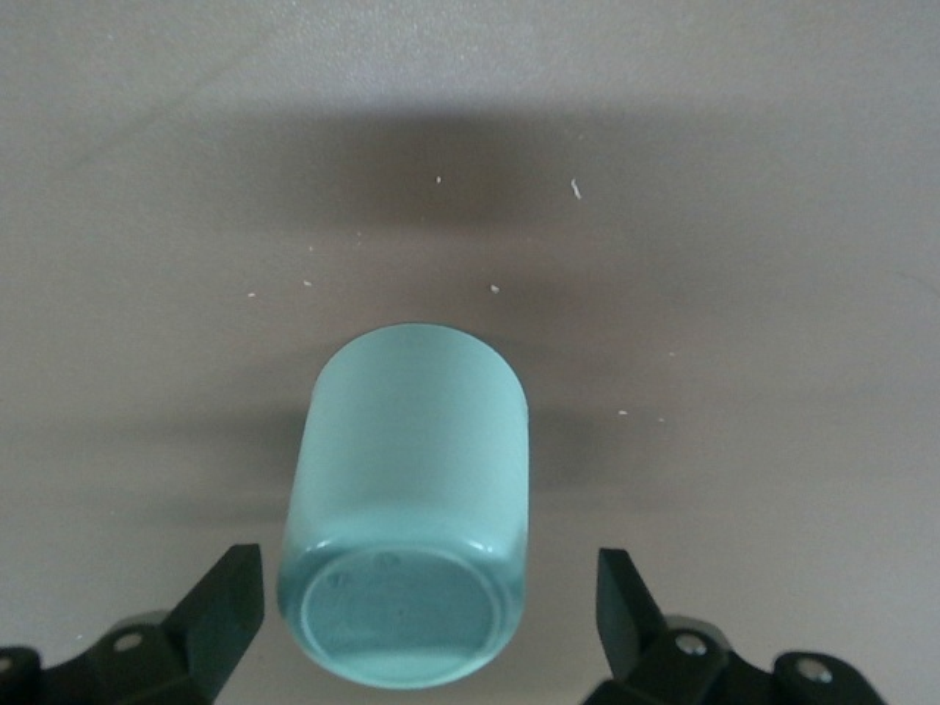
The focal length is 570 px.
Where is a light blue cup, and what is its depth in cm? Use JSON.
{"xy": [403, 580], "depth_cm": 12.0}
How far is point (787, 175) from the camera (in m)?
0.168
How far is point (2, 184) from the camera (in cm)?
16.1
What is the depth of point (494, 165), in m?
0.164
